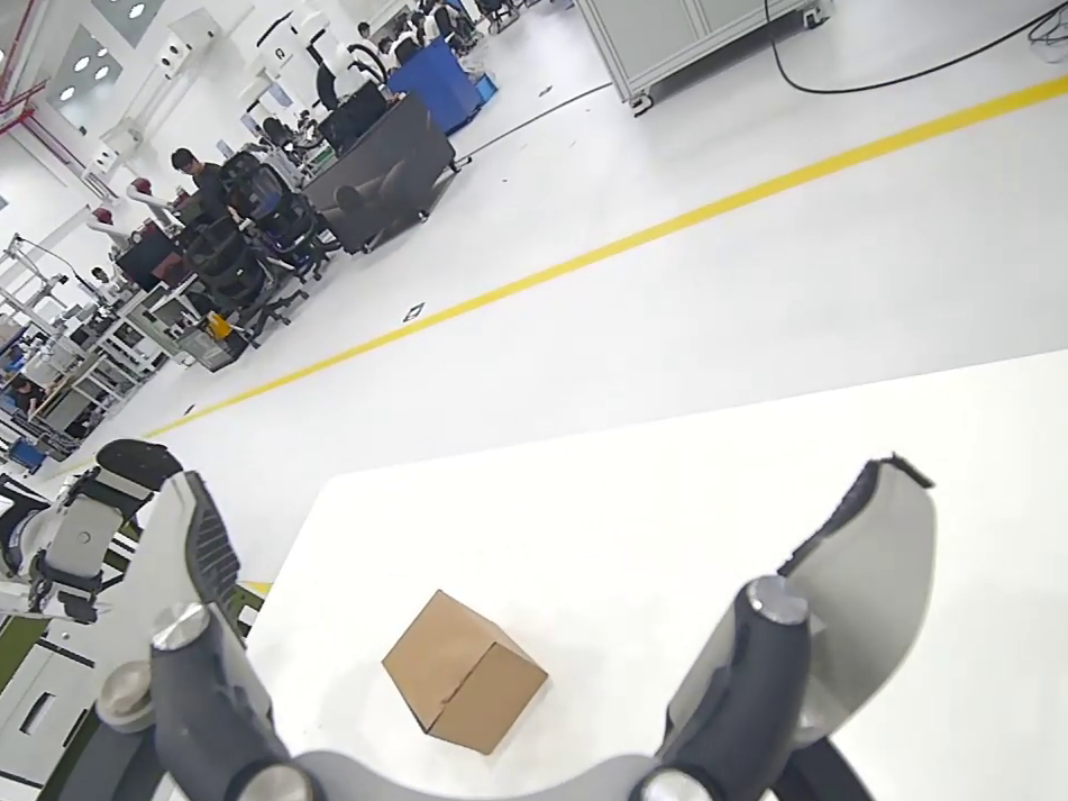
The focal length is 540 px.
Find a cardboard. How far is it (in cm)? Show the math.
Location: (455, 665)
Edges: (402, 635), (516, 719)
Size in pixels = sqrt((516 - 402)**2 + (719 - 635)**2) = 142 px
Real size ~ 11.4 cm
Depth = focal length * real size / size in pixels = 540 * 11.4 / 142 = 43.4 cm
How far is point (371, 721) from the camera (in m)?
0.530
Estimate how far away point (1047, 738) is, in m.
0.253
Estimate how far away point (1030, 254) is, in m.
1.062
